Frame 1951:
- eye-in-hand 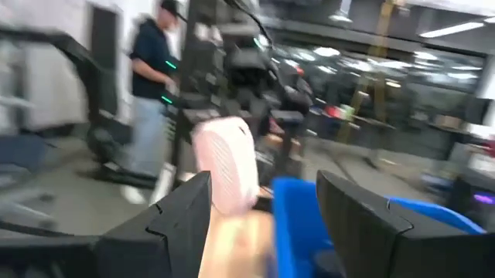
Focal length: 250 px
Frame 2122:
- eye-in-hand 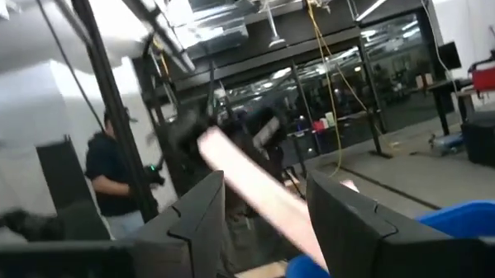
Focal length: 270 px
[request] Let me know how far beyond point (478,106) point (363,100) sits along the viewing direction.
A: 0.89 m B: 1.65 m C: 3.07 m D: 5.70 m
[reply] B
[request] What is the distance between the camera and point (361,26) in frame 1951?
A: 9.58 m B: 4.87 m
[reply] B
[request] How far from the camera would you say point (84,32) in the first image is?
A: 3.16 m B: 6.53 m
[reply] A
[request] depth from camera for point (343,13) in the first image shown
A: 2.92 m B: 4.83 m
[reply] B
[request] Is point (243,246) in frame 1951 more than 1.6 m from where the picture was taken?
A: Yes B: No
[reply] B
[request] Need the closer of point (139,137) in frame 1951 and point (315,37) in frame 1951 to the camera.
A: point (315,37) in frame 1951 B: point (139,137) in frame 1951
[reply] B
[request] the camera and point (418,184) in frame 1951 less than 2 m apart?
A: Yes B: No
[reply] B
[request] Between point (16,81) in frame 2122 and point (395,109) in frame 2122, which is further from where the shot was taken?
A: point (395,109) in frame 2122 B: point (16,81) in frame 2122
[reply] A
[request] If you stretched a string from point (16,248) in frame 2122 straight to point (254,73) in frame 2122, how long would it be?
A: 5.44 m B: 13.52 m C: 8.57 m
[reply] A
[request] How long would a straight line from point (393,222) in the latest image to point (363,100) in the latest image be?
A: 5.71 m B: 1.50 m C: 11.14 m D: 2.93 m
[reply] A
